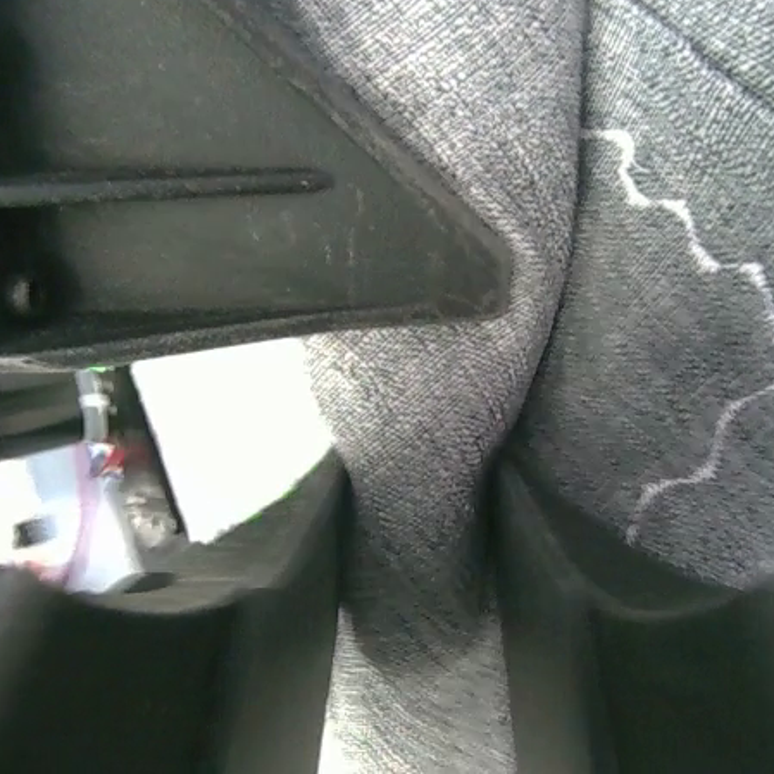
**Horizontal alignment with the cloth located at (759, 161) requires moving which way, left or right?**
right

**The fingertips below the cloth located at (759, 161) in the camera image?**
yes

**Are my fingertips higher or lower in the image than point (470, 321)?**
lower

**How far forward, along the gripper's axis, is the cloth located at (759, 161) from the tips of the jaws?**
7 millimetres

